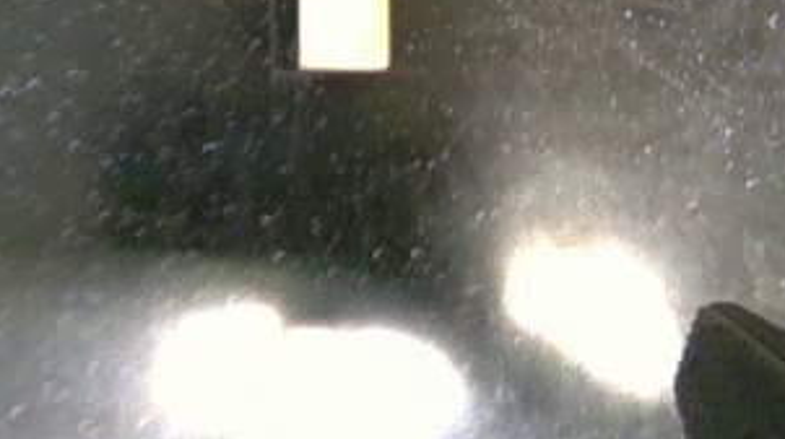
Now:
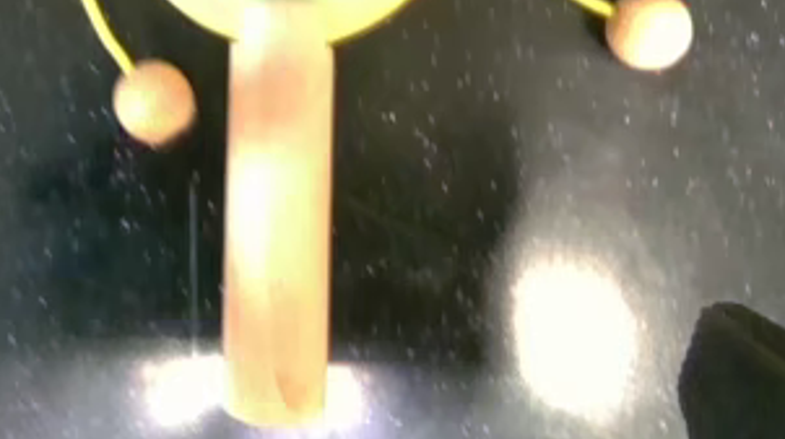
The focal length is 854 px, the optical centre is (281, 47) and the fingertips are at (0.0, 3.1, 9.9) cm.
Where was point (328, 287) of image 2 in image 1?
out of view
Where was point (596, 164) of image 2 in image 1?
out of view
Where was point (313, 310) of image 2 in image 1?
out of view
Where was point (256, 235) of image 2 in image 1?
out of view
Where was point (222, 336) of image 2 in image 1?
[296, 20]
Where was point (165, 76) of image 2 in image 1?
out of view
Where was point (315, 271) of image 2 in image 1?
out of view
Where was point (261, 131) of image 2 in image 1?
out of view
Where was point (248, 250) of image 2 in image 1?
out of view
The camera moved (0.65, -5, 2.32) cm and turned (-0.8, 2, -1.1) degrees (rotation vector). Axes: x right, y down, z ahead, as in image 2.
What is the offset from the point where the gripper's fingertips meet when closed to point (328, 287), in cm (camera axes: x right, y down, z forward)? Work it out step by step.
Same point in image 1: out of view, so can't triangulate
Depth by eye ≈ 12.3 cm
Right of the camera = (x - centre x) * depth / focal length = (328 - 281) * 12.3 / 854 = 0.7 cm
Down from the camera = (y - centre y) * depth / focal length = (287 - 47) * 12.3 / 854 = 3.5 cm
From the fingertips = (right, down, depth) - fingertips = (0.7, 3.5, 12.3) - (0.0, 3.1, 9.9) = (0.7, 0.4, 2.4) cm
Would the fingertips close on that exact spot? no
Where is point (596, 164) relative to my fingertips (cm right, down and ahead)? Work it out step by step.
Same point in image 1: out of view, so can't triangulate
Depth by eye ≈ 13.4 cm
Right of the camera = (x - centre x) * depth / focal length = (596 - 281) * 13.4 / 854 = 4.9 cm
Down from the camera = (y - centre y) * depth / focal length = (164 - 47) * 13.4 / 854 = 1.8 cm
From the fingertips = (right, down, depth) - fingertips = (4.9, 1.8, 13.4) - (0.0, 3.1, 9.9) = (4.9, -1.3, 3.5) cm
Would the fingertips close on that exact spot? no
